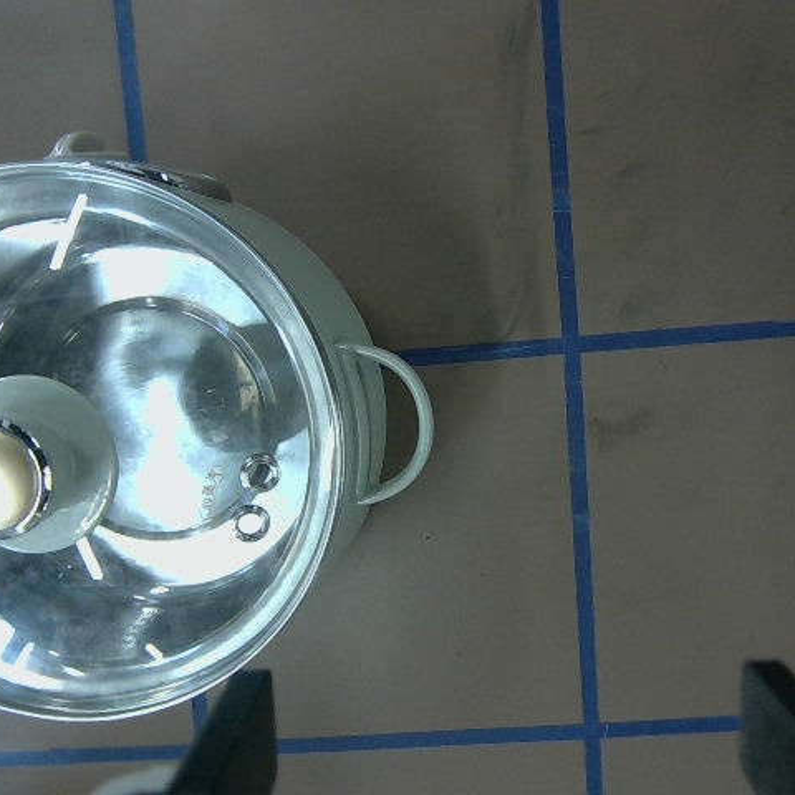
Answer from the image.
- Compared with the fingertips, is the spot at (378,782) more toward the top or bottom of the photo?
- bottom
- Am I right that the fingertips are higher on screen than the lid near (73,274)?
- no
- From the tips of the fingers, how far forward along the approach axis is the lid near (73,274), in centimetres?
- 22.5cm
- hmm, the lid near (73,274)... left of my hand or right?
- left
